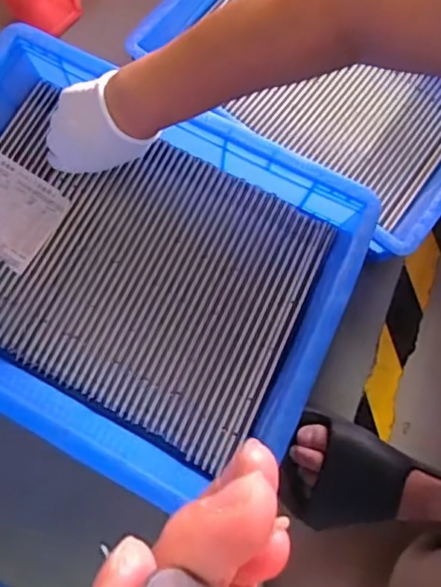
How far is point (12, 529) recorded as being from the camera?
0.67 m

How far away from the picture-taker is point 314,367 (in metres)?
0.50

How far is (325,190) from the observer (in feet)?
1.70

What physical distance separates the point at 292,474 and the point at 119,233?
0.30 metres

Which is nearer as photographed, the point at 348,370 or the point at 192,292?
the point at 192,292

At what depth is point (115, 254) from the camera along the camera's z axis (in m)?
0.57

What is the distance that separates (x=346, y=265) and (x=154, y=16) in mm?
363

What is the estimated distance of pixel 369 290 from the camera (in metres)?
0.71

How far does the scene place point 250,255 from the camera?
57.9cm

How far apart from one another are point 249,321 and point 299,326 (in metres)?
0.05

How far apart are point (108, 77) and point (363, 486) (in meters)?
0.46

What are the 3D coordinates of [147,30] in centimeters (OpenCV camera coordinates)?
(-8.7, -30.6, 60.2)

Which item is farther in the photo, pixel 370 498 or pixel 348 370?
pixel 348 370

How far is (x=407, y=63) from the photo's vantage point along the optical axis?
1.099ft

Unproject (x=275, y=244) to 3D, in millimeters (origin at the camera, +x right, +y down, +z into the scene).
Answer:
(55, -55, 577)

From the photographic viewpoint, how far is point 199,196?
57.8 cm

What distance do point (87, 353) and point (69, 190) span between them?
0.16m

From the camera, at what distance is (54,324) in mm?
565

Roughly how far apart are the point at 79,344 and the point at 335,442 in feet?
0.90

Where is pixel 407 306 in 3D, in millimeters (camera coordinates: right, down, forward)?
(225, 6, 706)
